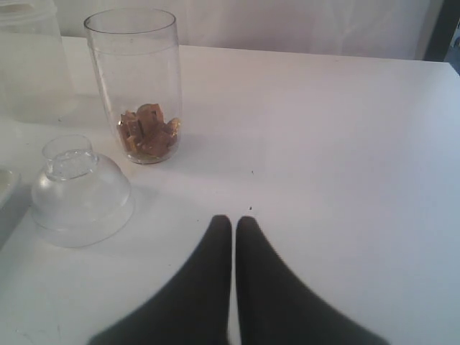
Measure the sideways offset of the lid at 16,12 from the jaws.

9.6 in to the left

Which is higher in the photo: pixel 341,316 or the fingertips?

the fingertips

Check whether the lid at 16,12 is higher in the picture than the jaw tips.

yes

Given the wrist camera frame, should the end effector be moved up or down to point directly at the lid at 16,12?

up

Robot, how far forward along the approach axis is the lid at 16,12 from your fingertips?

13.8 in

